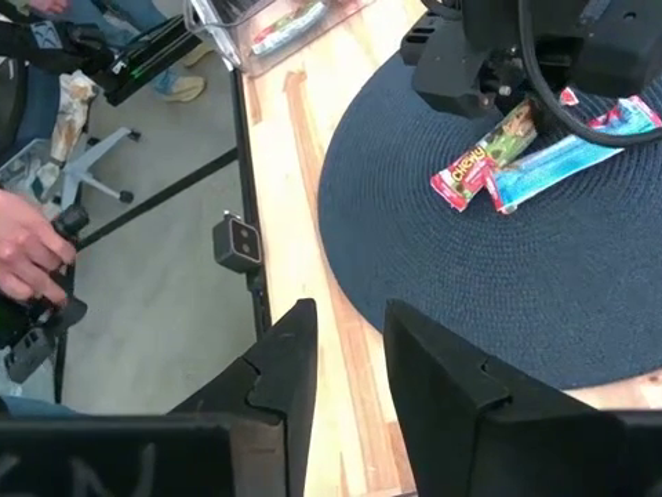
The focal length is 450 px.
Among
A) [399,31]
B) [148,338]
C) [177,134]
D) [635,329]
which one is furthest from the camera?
[177,134]

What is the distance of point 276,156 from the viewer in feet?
1.761

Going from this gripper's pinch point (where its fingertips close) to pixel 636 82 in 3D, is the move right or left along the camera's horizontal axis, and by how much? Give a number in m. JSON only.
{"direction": "right", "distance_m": 0.164}

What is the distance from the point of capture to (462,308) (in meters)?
0.365

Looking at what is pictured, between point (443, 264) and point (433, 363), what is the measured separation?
321 mm

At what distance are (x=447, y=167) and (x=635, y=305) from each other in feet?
0.589

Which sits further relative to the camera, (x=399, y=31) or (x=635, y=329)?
(x=399, y=31)

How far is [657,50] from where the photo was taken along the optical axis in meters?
0.247

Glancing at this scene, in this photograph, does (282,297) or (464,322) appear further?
(282,297)

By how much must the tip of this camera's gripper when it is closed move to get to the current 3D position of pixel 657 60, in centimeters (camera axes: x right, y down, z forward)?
(17.4, -12.2, 14.2)

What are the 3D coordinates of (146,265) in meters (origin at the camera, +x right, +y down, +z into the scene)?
(-0.794, 0.074, 1.909)

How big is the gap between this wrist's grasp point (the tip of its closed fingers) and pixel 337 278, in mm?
323

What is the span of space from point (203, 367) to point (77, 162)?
1.392 m

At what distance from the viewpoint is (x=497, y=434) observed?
0.189 ft

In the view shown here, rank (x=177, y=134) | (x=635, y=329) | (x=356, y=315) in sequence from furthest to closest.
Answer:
(x=177, y=134)
(x=356, y=315)
(x=635, y=329)

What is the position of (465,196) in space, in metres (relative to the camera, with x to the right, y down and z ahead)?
(0.115, -0.044, 0.388)

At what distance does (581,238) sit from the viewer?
1.118ft

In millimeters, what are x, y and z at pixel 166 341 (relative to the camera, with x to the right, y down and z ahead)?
(-627, 353, 1688)

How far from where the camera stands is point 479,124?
416mm

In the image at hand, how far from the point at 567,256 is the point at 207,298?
1.473 metres

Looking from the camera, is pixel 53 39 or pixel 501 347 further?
pixel 53 39

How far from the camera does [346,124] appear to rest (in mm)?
494

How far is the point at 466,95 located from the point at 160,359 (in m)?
1.655

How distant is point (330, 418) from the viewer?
15.33 inches

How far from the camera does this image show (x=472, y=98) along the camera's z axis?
0.276m

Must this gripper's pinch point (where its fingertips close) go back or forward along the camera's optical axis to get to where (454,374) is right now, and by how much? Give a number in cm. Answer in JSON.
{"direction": "back", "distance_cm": 4.0}

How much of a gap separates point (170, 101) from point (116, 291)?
1.012 metres
